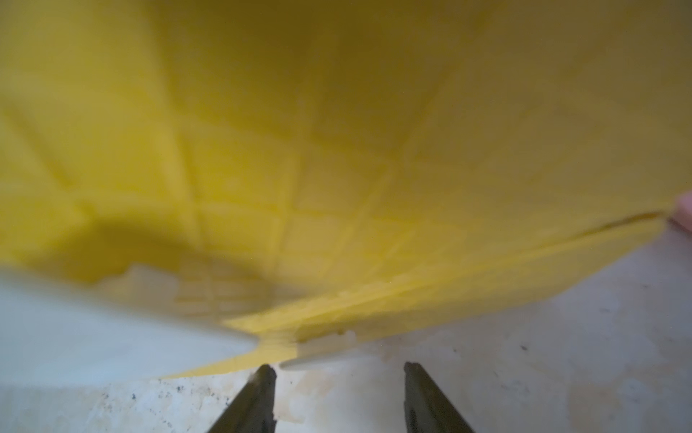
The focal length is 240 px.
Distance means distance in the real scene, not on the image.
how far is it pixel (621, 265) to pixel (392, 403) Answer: 11.1 cm.
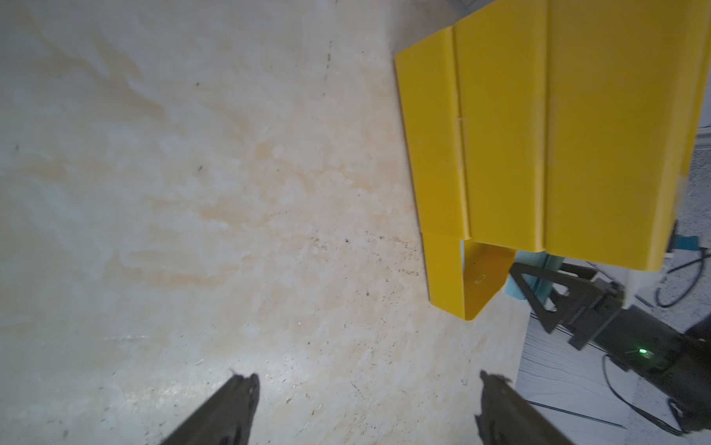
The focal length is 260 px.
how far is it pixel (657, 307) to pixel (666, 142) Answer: 63.0 cm.
